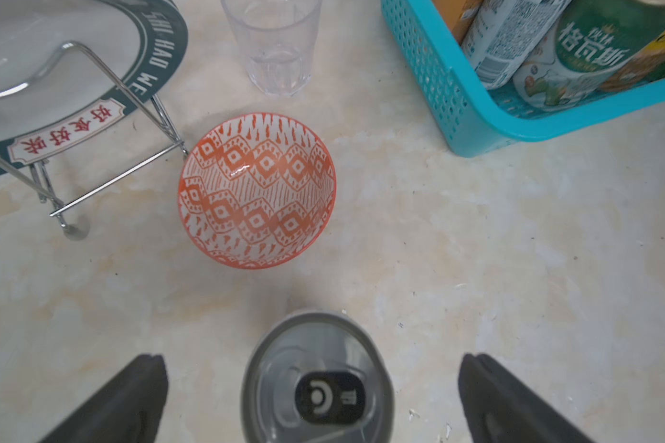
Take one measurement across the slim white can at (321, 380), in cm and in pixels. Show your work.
Real size ~ 5.3 cm
Edges: (243, 380), (391, 380)
Size in the image = 391 - 243 = 148 px
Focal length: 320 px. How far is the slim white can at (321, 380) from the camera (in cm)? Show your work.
Distance from the camera = focal length * real size / size in the image = 320 * 5.3 / 148 = 11.5 cm
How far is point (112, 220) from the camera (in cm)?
28.0
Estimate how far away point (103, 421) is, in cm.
6.6
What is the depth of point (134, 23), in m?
0.191
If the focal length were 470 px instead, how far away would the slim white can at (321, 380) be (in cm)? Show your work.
Distance from the camera = focal length * real size / size in the image = 470 * 5.3 / 148 = 16.8 cm
